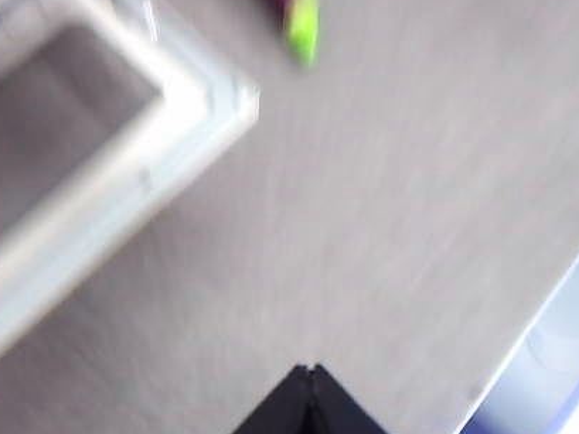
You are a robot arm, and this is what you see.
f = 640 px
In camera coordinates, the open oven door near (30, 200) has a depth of 17.1 inches.
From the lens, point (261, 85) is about 18.8 inches away.
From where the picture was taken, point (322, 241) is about 17.7 inches away.
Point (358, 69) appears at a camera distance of 19.3 inches.
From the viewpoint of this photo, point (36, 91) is 17.9 inches away.
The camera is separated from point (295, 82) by 19.0 inches.
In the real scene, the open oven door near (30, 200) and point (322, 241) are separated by 7.8 inches, point to point.
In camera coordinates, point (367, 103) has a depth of 19.0 inches.
